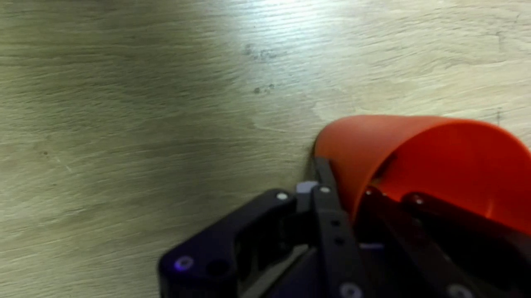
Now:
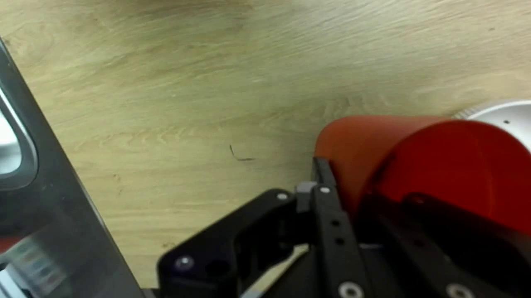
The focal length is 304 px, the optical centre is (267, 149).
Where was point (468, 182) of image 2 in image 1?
moved
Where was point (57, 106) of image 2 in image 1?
out of view
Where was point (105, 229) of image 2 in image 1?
out of view
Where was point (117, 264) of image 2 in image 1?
out of view
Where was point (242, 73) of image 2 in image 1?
hidden
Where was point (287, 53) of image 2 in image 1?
hidden
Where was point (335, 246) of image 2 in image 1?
on the gripper
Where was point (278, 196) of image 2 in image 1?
on the gripper
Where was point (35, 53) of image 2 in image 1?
out of view
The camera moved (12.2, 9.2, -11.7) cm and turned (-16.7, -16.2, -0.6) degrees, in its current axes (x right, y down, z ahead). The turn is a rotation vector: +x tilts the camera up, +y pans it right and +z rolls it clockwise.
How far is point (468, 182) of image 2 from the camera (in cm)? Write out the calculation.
In image 1: it moved, so can't triangulate
Depth ≈ 16.8 cm
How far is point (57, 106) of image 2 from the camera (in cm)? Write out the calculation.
In image 1: out of view, so can't triangulate
Depth ≈ 46.8 cm
